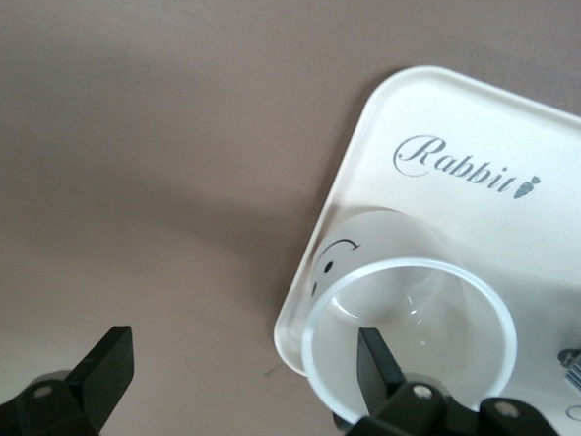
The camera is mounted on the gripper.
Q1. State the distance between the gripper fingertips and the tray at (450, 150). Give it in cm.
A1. Roughly 16.6 cm

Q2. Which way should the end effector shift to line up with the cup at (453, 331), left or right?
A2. Right

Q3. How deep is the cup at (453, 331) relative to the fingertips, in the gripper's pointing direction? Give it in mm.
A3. Roughly 51 mm

